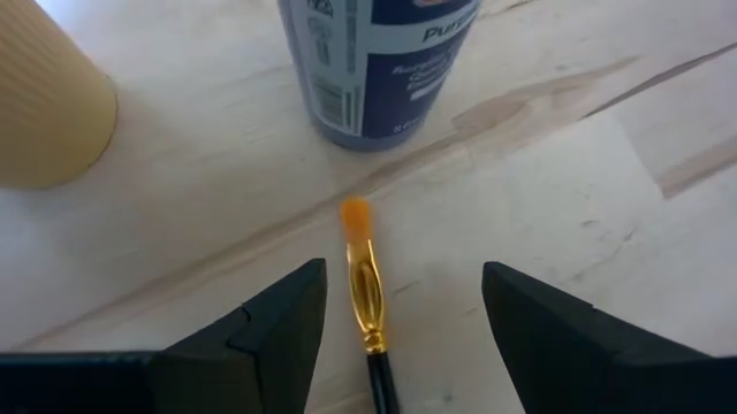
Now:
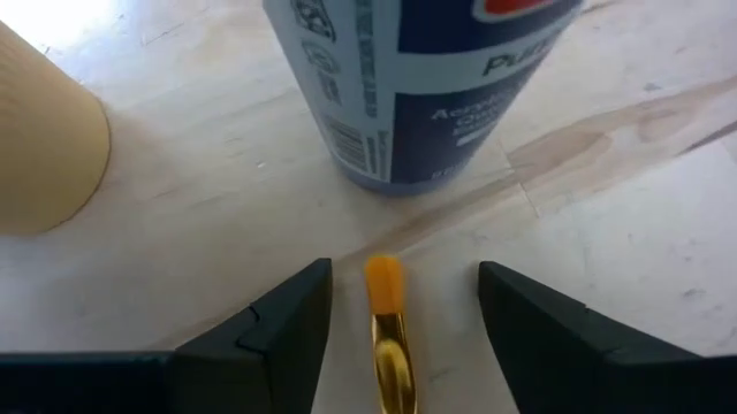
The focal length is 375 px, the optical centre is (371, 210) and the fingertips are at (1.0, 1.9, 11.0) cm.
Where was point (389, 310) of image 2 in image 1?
[361, 240]
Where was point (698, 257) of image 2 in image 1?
[594, 196]
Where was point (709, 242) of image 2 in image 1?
[602, 184]
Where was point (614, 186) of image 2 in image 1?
[534, 143]
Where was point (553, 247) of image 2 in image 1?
[487, 190]
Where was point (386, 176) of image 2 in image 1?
[358, 129]
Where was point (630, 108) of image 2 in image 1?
[545, 83]
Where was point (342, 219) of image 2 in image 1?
[320, 172]
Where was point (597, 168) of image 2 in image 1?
[521, 129]
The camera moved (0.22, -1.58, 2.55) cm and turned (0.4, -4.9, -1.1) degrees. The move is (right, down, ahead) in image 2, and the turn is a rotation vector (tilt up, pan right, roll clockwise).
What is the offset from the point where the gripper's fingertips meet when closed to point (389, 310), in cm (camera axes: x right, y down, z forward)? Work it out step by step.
Same point in image 1: (361, 240)
Lens distortion: small
With the camera's turn undone = (361, 240) rotated by (-0.4, 4.9, 1.1) degrees = (392, 243)
Shift in y = 243 - 310 = -67 px
Pixels from centre = 243 - 210 = 33 px
Depth = (focal length * move down - pixels from centre * move ahead) / shift = (375 * (-1.58) - 33 * 2.55) / (-67) = (-592.5 - 84.15) / (-67) = -676.65 / (-67) = 10.1 cm
Right of the camera = (x - centre x) * depth / focal length = (389 - 371) * 10.1 / 375 = 0.5 cm
Down from the camera = (y - centre y) * depth / focal length = (310 - 210) * 10.1 / 375 = 2.7 cm
Offset = (right, down, depth) - fingertips = (0.5, 2.7, 10.1) - (1.0, 1.9, 11.0) = (-0.5, 0.8, -0.9) cm
Is that point where the fingertips would close? yes
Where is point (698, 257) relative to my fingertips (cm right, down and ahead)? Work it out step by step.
Same point in image 1: (594, 196)
Lens distortion: small
With the camera's turn undone = (594, 196) rotated by (-0.4, 4.9, 1.1) degrees = (640, 203)
Shift in x = 640 - 698 = -58 px
Pixels from centre = 640 - 371 = 269 px
Depth = (focal length * move right - pixels from centre * move ahead) / shift = (375 * 0.22 - 269 * 2.55) / (-58) = (82.5 - 685.95) / (-58) = -603.45 / (-58) = 10.4 cm
Right of the camera = (x - centre x) * depth / focal length = (698 - 371) * 10.4 / 375 = 9.1 cm
Down from the camera = (y - centre y) * depth / focal length = (257 - 210) * 10.4 / 375 = 1.3 cm
Offset = (right, down, depth) - fingertips = (9.1, 1.3, 10.4) - (1.0, 1.9, 11.0) = (8.1, -0.6, -0.6) cm
Is that point where the fingertips would close? no
